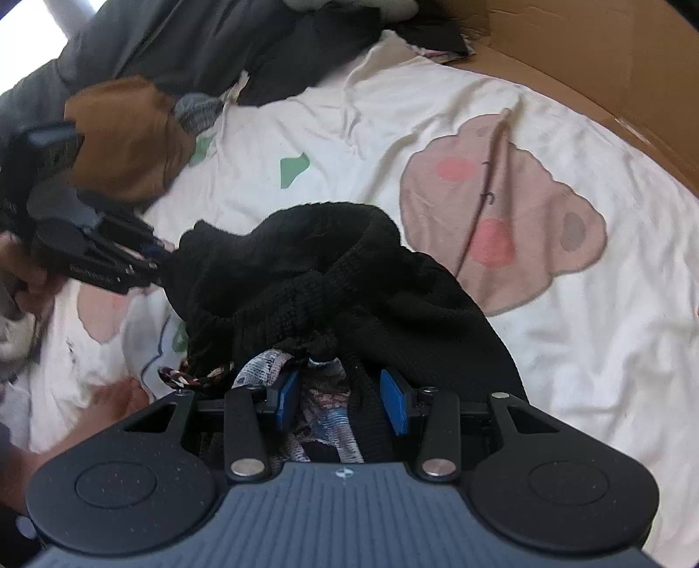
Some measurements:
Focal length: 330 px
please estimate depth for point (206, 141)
~16.5 in
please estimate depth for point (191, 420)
~2.8 in
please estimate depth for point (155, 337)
~10.5 in
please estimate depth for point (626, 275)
~6.4 in
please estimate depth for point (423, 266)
~6.6 in
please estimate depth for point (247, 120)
~16.2 in
